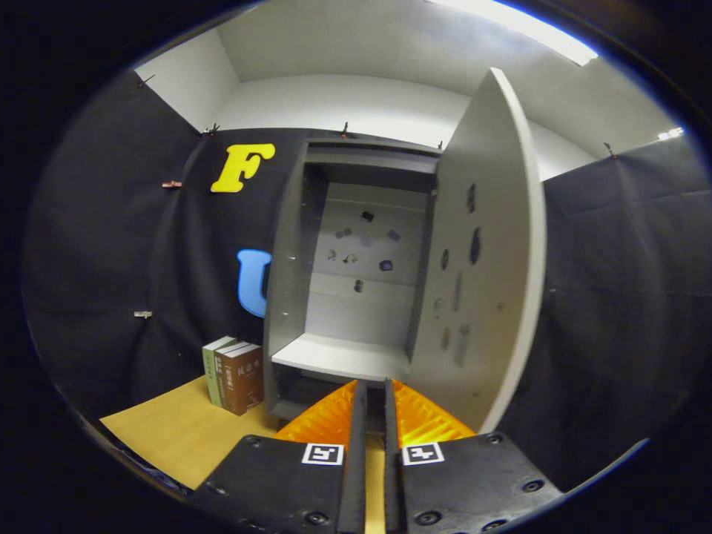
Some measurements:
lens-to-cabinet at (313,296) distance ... 77.9 centimeters
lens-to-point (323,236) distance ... 79.1 centimeters
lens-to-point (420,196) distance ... 77.5 centimeters
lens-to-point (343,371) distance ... 46.3 centimeters
